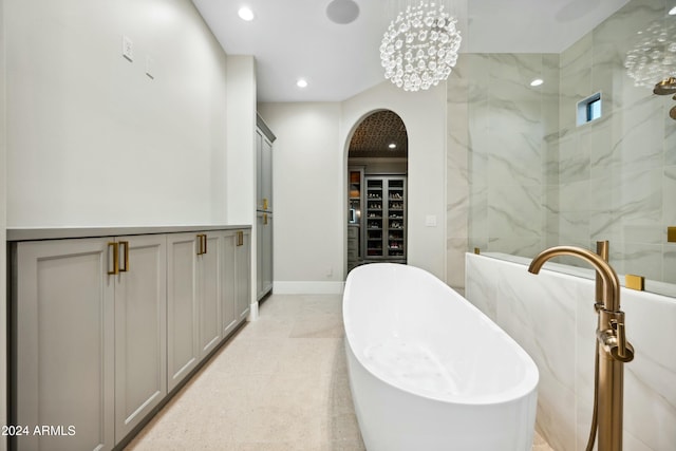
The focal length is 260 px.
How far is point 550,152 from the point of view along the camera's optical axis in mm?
1642

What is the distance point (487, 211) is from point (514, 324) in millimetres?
944

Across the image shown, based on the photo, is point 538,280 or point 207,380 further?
point 207,380

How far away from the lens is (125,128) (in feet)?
4.74

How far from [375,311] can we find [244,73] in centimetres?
258

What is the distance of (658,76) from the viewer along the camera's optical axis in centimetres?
104

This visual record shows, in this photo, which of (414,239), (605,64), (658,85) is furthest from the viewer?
(414,239)

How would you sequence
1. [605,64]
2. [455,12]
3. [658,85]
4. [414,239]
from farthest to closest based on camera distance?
[414,239] → [455,12] → [605,64] → [658,85]

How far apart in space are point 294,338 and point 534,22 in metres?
2.93

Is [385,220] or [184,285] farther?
[385,220]

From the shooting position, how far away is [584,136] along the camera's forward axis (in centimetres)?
143

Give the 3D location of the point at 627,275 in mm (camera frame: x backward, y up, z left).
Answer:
(-886, -169, -986)

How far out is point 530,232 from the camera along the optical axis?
1754 millimetres

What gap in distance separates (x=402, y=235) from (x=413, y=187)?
3.39 m

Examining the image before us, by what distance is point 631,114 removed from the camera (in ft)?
3.81

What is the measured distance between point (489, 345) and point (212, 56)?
9.67ft

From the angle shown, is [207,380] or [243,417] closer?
[243,417]

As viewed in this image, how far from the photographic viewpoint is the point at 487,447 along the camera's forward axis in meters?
0.60

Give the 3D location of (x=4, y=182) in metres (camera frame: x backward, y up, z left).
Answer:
(-0.66, 0.11, 0.85)

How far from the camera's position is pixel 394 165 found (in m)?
6.09

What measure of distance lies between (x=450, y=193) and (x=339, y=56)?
177 cm

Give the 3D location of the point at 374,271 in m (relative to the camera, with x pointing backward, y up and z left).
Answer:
(-2.29, -0.41, -0.32)

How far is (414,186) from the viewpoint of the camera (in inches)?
109
